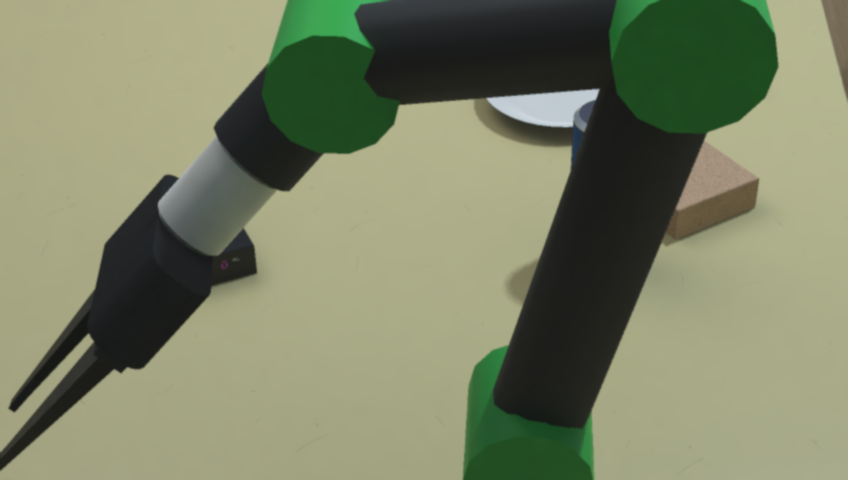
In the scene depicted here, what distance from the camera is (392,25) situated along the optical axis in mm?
694

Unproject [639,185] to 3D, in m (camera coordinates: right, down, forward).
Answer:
(0.098, -0.025, 0.653)

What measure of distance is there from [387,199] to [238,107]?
19.97 inches

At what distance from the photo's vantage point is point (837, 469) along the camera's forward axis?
38.48 inches

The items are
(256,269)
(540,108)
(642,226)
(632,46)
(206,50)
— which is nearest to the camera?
(632,46)

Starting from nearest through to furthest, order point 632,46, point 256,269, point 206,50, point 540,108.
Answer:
point 632,46 → point 256,269 → point 540,108 → point 206,50

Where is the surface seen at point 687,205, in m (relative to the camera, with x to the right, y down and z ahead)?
(0.215, -0.028, 1.176)

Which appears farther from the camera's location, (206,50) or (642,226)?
(206,50)

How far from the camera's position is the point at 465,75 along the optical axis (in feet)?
2.217

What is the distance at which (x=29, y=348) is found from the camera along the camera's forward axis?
1.091m

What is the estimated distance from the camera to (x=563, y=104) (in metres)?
1.357

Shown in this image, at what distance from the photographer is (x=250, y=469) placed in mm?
985

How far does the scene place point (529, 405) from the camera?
741 mm

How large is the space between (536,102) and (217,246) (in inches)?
25.60

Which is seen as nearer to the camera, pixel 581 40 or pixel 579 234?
pixel 581 40

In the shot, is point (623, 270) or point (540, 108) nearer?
point (623, 270)

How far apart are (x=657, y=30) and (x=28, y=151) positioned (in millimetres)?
852

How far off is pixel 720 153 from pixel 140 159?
51.4 centimetres

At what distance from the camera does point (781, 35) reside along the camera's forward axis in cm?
146.8

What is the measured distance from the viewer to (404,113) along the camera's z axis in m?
1.356

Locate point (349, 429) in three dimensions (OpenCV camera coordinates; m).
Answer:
(-0.052, 0.134, 1.015)

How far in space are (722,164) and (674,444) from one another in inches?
12.42

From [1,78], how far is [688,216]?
0.691m
